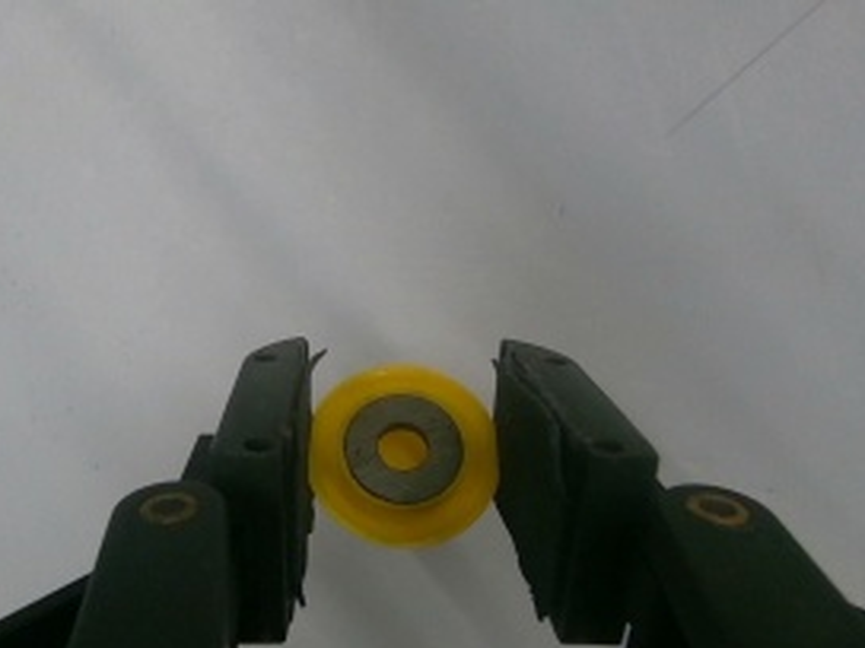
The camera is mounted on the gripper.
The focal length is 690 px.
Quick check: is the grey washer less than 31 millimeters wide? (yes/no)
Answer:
yes
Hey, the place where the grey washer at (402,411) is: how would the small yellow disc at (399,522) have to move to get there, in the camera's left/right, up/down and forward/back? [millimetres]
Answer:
right by 0 millimeters, up by 14 millimeters, forward by 0 millimeters
